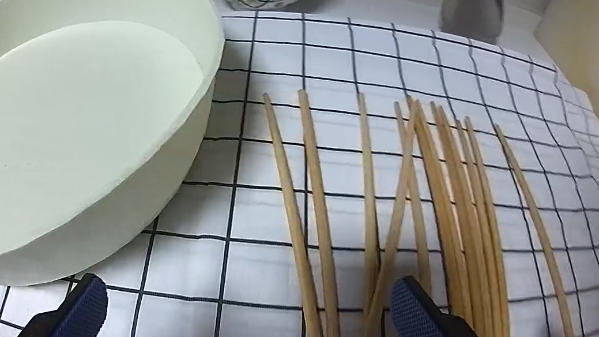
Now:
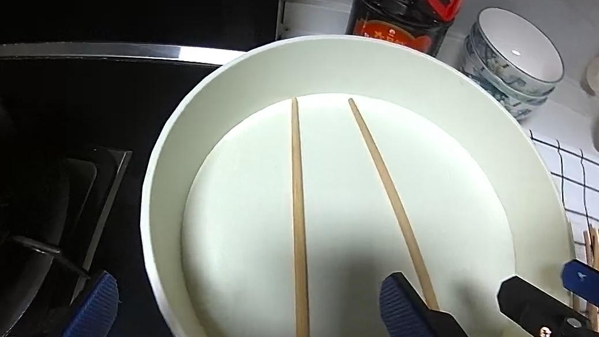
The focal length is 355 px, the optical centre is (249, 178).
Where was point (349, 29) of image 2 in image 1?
out of view
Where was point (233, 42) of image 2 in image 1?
hidden
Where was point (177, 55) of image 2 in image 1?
out of view
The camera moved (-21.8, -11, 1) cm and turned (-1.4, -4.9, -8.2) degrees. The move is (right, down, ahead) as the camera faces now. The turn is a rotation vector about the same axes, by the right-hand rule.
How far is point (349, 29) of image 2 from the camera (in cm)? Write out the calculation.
Match in image 1: out of view, so can't triangulate
Depth by eye ≈ 32.5 cm
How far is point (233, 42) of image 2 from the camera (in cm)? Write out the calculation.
Match in image 1: hidden, so can't triangulate
Depth by eye ≈ 35.1 cm
